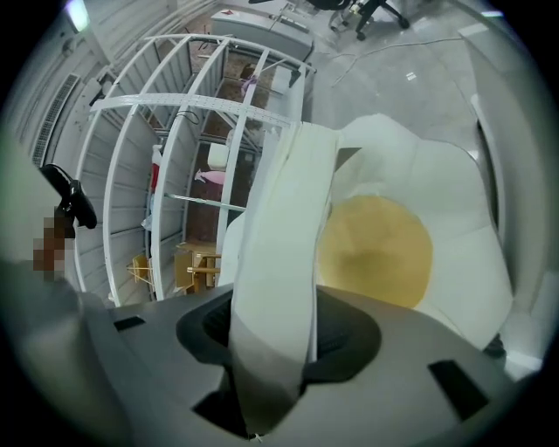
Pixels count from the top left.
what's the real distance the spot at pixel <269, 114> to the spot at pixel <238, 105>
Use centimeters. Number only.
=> 24.0
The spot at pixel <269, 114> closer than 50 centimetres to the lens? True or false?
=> False
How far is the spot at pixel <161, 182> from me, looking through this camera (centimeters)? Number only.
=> 67.0
